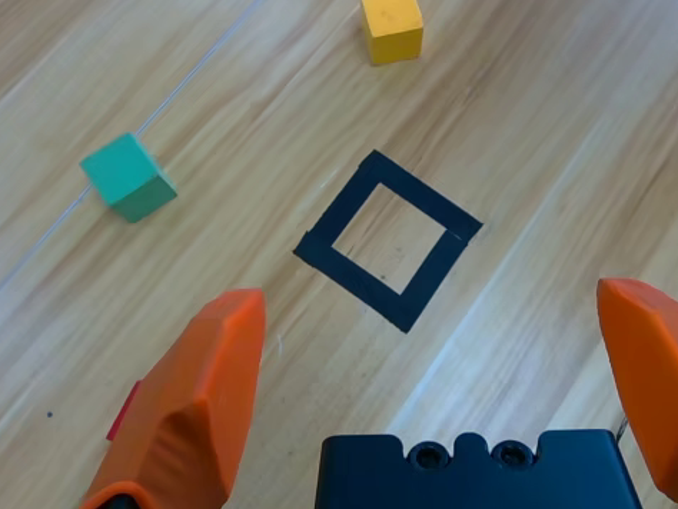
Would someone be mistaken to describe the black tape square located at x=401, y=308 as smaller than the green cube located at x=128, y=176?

yes

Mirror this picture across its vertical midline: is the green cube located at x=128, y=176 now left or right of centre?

right

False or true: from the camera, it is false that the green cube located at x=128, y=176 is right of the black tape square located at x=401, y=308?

true

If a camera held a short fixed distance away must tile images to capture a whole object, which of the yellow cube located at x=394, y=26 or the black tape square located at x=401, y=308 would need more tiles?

the black tape square

